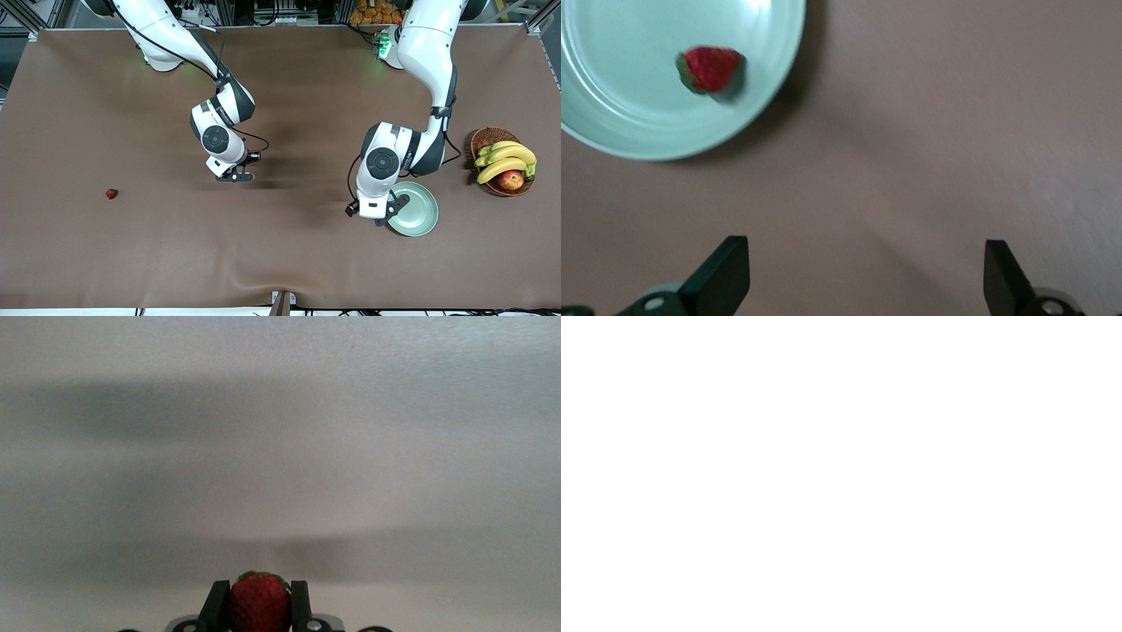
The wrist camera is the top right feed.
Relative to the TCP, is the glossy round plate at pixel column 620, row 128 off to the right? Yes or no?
no
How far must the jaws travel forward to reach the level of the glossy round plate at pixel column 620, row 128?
10.1 centimeters
